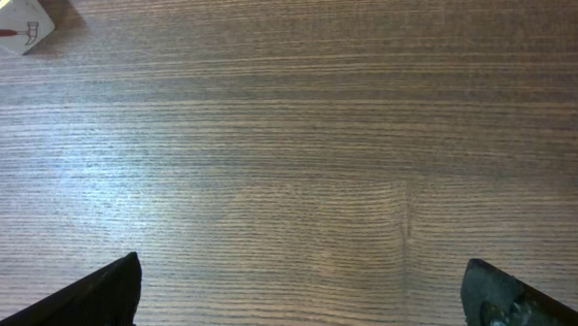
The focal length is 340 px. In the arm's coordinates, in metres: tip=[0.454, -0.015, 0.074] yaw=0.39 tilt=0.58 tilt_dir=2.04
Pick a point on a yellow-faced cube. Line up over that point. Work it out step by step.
Yellow-faced cube: pixel (12, 20)
Going straight down, the gripper lands at: (310, 241)
Error right in the picture ≈ -0.169 m
Error up in the picture ≈ 0.122 m
Picture right, in the arm's axes = (cos(yaw), sin(yaw)) = (cos(0.39), sin(0.39)) = (0.925, 0.380)
Picture up, in the arm's axes = (-sin(yaw), cos(yaw)) = (-0.380, 0.925)
Move = error right × picture right + error up × picture up = -0.169 × (0.925, 0.380) + 0.122 × (-0.380, 0.925) = (-0.203, 0.049) m
New position = tip + move = (0.454, -0.015) + (-0.203, 0.049) = (0.251, 0.034) m
Distance to move = √((-0.203)² + 0.049²) = 0.209 m
Lined up before the move (within 0.02 m)? 0.209 ≥ 0.02, so no
